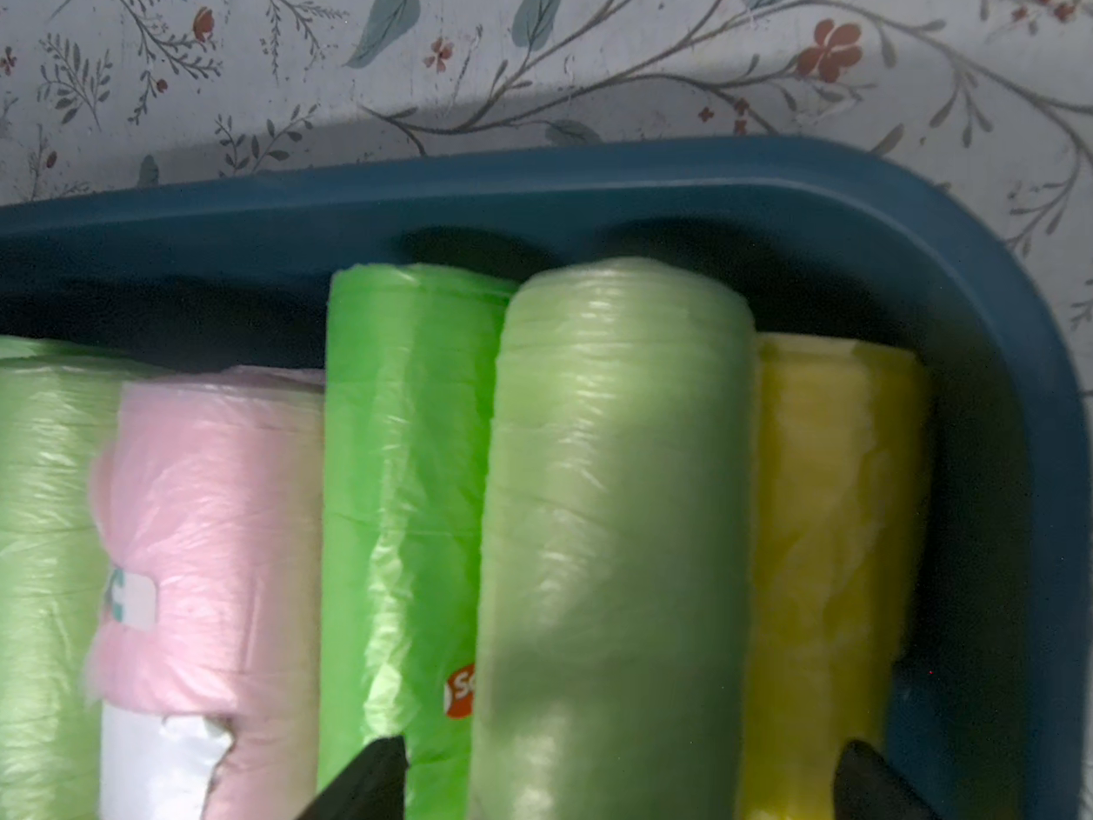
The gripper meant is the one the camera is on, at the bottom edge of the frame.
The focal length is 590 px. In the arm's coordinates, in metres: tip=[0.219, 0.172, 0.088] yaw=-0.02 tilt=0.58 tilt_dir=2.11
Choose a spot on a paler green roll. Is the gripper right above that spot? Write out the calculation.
Paler green roll: pixel (610, 656)
Spot straight below the gripper: (626, 775)
Offset right in the picture ≈ 0.001 m
Offset up in the picture ≈ 0.021 m
Picture right, in the arm's axes = (cos(yaw), sin(yaw)) = (cos(-0.02), sin(-0.02)) = (1.000, -0.020)
Picture up, in the arm's axes = (-sin(yaw), cos(yaw)) = (0.020, 1.000)
Move = offset right · picture right + offset up · picture up = 0.001 · (1.000, -0.020) + 0.021 · (0.020, 1.000) = (0.001, 0.021) m
Target = tip + move = (0.219, 0.172) + (0.001, 0.021) = (0.220, 0.193) m
Length of the move = √(0.001² + 0.021²) = 0.021 m
Lined up (within 0.02 m)? 0.021 ≥ 0.02, so no
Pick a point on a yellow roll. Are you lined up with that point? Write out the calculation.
Yellow roll: pixel (843, 395)
Spot straight below the gripper: (626, 775)
Offset right in the picture ≈ 0.034 m
Offset up in the picture ≈ 0.060 m
Picture right, in the arm's axes = (cos(yaw), sin(yaw)) = (cos(-0.02), sin(-0.02)) = (1.000, -0.020)
Picture up, in the arm's axes = (-sin(yaw), cos(yaw)) = (0.020, 1.000)
Move = offset right · picture right + offset up · picture up = 0.034 · (1.000, -0.020) + 0.060 · (0.020, 1.000) = (0.035, 0.059) m
Target = tip + move = (0.219, 0.172) + (0.035, 0.059) = (0.254, 0.231) m
Length of the move = √(0.035² + 0.059²) = 0.069 m
Lined up (within 0.02 m)? 0.069 ≥ 0.02, so no
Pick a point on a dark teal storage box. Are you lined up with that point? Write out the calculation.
Dark teal storage box: pixel (188, 275)
Spot straight below the gripper: (626, 775)
Offset right in the picture ≈ -0.150 m
Offset up in the picture ≈ 0.098 m
Picture right, in the arm's axes = (cos(yaw), sin(yaw)) = (cos(-0.02), sin(-0.02)) = (1.000, -0.020)
Picture up, in the arm's axes = (-sin(yaw), cos(yaw)) = (0.020, 1.000)
Move = offset right · picture right + offset up · picture up = -0.150 · (1.000, -0.020) + 0.098 · (0.020, 1.000) = (-0.148, 0.101) m
Target = tip + move = (0.219, 0.172) + (-0.148, 0.101) = (0.071, 0.273) m
Length of the move = √((-0.148)² + 0.101²) = 0.179 m
Lined up (within 0.02 m)? 0.179 ≥ 0.02, so no
